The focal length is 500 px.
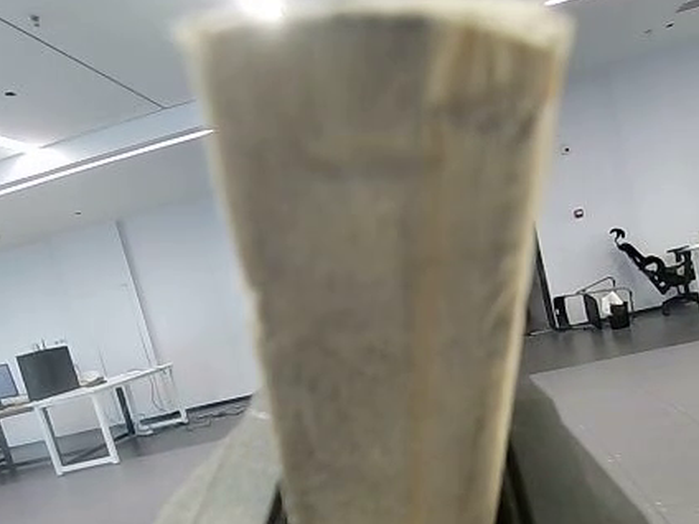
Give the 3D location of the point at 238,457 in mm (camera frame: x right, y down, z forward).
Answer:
(-15, 26, 65)

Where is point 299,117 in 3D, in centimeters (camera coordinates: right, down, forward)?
(-0.4, -1.2, 4.7)

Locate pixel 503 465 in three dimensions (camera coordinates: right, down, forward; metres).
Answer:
(0.020, 0.026, 0.060)

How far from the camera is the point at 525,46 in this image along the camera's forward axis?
0.144 feet

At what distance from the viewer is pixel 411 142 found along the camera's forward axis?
0.046 meters

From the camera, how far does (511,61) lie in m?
0.044

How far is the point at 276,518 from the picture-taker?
0.058 metres

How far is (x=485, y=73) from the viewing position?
4.4 centimetres

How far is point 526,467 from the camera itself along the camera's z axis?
5.9 cm

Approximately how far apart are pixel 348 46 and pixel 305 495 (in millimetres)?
47

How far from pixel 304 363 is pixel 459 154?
0.086 ft

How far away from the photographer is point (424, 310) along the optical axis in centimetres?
5.0

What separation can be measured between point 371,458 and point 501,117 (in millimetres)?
39

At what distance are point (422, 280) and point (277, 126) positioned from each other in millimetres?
19

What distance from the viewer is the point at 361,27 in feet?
0.143

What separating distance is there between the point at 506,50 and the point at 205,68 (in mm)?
25

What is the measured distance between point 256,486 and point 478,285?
37 mm

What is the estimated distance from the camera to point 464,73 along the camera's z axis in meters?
0.044
